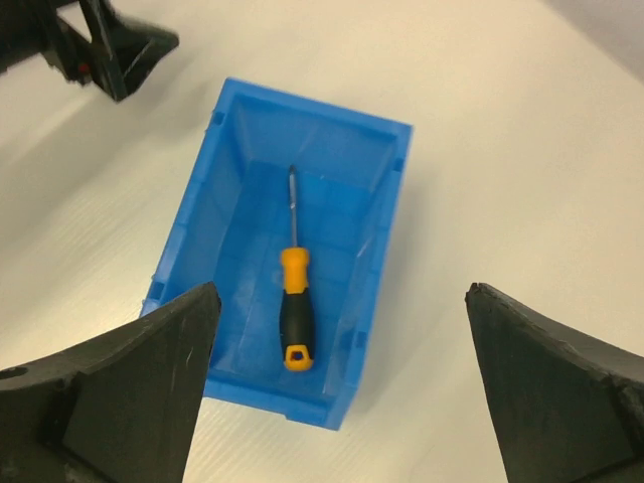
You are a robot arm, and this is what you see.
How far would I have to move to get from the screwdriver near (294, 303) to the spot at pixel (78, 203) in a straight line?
22.7 cm

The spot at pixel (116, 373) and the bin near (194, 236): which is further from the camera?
The bin near (194, 236) is farther.

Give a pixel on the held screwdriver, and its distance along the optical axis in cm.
I don't see a held screwdriver.

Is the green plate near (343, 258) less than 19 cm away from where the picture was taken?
The camera can't see the green plate from here.

